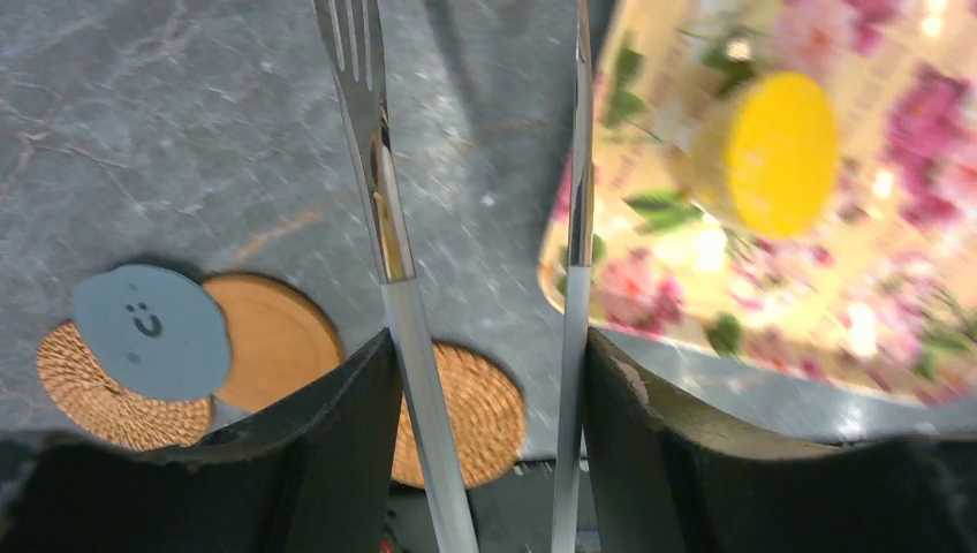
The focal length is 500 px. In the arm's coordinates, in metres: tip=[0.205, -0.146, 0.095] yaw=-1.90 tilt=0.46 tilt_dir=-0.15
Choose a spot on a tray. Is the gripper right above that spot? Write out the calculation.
Tray: at (839, 305)
Going straight down, the gripper lands at: (508, 237)
Gap right in the image ≈ 0.155 m
Gap up in the image ≈ -0.030 m
Image right, in the arm's axes = (cos(yaw), sin(yaw)) = (cos(-1.90), sin(-1.90)) = (-0.323, -0.946)
Image up, in the arm's axes = (-sin(yaw), cos(yaw)) = (0.946, -0.323)
Move = gap right · image right + gap up · image up = 0.155 · (-0.323, -0.946) + (-0.030) · (0.946, -0.323) = (-0.078, -0.137) m
New position = tip + move = (0.205, -0.146) + (-0.078, -0.137) = (0.127, -0.283) m
Length of the move = √((-0.078)² + (-0.137)²) = 0.158 m
Lined up (within 0.02 m)? 0.158 ≥ 0.02, so no
